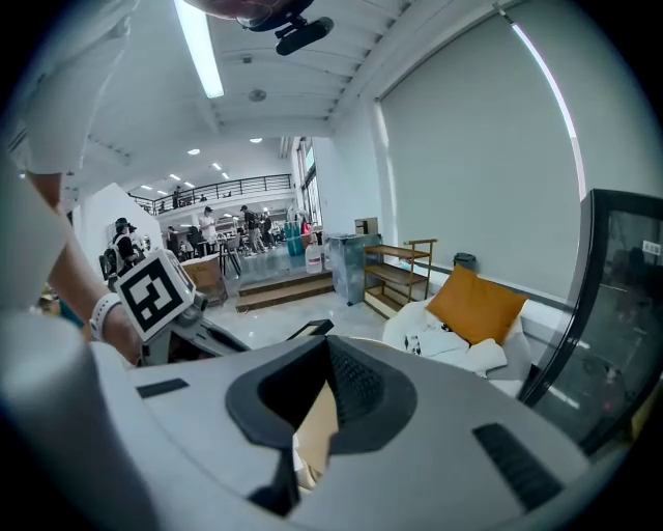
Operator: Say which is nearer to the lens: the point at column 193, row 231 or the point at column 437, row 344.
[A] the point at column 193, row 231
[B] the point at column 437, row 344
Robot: [B]
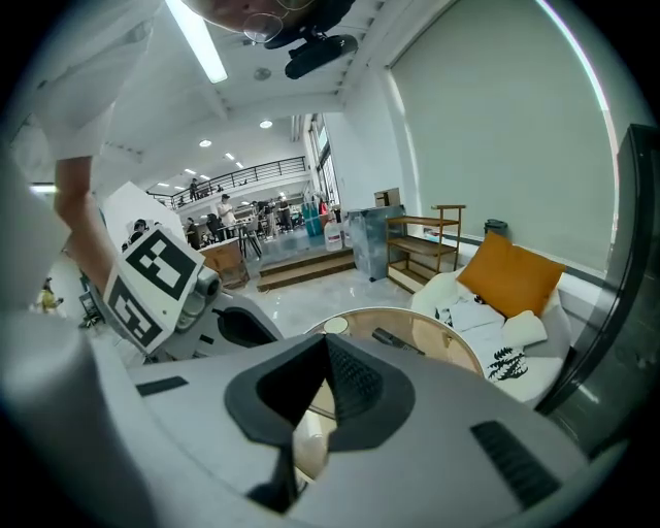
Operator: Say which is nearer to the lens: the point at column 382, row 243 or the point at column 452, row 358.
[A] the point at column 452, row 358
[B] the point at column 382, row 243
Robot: [A]
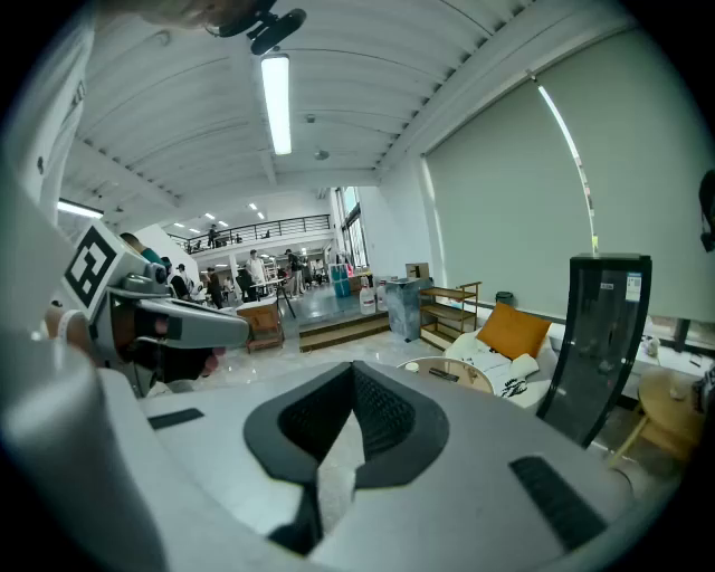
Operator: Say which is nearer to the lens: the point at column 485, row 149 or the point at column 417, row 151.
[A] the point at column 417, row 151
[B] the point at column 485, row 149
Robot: [B]
